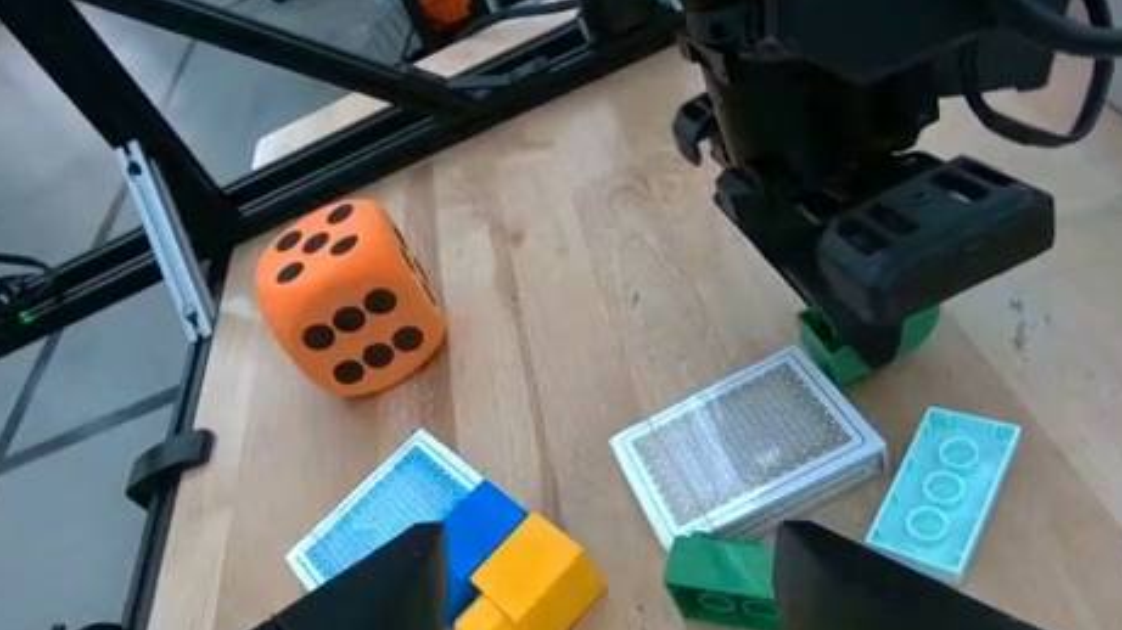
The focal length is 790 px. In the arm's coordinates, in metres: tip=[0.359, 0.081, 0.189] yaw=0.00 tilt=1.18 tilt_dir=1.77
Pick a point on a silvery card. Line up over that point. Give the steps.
Silvery card: at (748, 446)
Going straight down, the gripper lands: below the picture
Gap right in the picture ~ 0.009 m
Gap up in the picture ~ 0.148 m
Picture right, in the arm's axes = (cos(yaw), sin(yaw)) = (cos(0.00), sin(0.00)) = (1.000, 0.000)
Picture up, in the arm's axes = (-sin(yaw), cos(yaw)) = (0.000, 1.000)
Move = gap right * picture right + gap up * picture up = 0.009 * (1.000, 0.000) + 0.148 * (0.000, 1.000) = (0.009, 0.148) m
Goal = tip + move = (0.359, 0.081) + (0.009, 0.148) = (0.368, 0.229) m
Distance to move = sqrt(0.009**2 + 0.148**2) = 0.148 m
Lined up already (within 0.02 m)? 0.148 >= 0.02, so no
